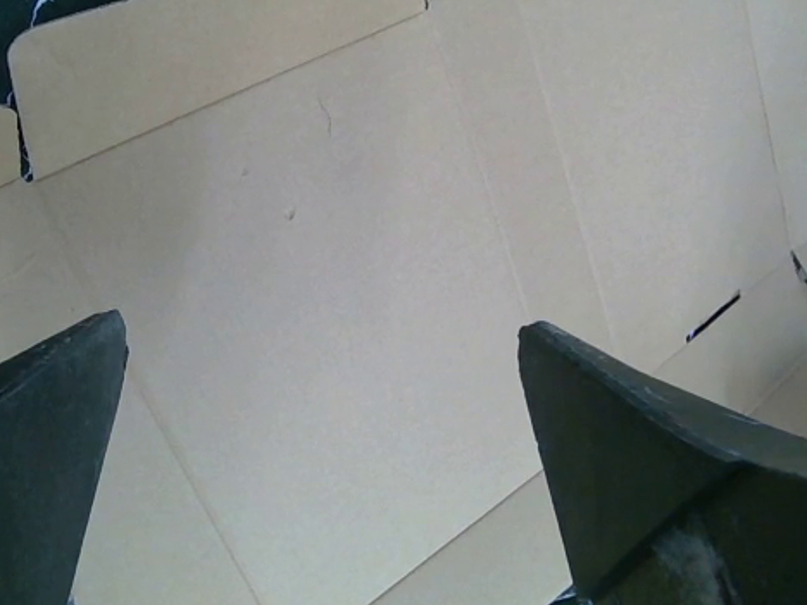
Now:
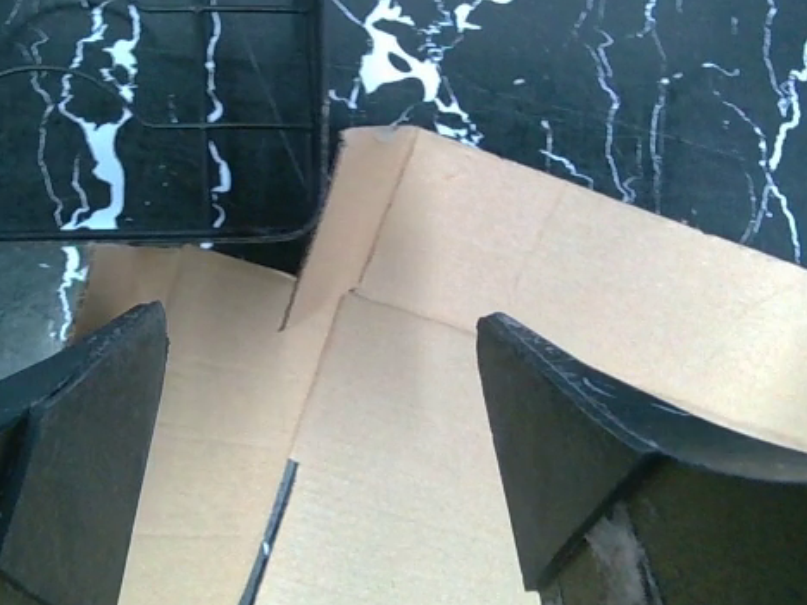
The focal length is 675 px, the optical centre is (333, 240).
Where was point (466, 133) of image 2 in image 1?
out of view
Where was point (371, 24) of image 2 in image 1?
out of view
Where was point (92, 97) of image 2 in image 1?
out of view
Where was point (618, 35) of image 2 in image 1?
out of view
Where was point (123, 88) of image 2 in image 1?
out of view
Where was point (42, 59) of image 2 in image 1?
out of view
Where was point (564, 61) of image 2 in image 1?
out of view
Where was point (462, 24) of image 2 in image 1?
out of view
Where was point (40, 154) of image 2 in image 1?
out of view
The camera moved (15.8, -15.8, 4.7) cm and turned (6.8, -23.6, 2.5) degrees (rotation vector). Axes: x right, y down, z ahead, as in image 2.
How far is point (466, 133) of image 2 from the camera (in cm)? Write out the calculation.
Same point in image 1: out of view, so can't triangulate
Estimated depth ≈ 23.4 cm
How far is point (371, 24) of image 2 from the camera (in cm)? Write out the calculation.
Same point in image 1: out of view, so can't triangulate
Estimated depth ≈ 23.1 cm
